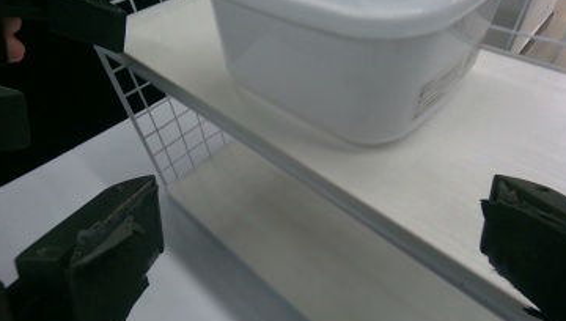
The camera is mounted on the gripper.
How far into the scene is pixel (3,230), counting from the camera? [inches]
15.6 inches

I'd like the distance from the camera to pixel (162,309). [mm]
319 millimetres

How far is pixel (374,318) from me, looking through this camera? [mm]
283 millimetres

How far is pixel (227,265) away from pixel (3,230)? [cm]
27.0 centimetres

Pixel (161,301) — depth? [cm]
32.4 centimetres

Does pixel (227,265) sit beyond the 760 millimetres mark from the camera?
no

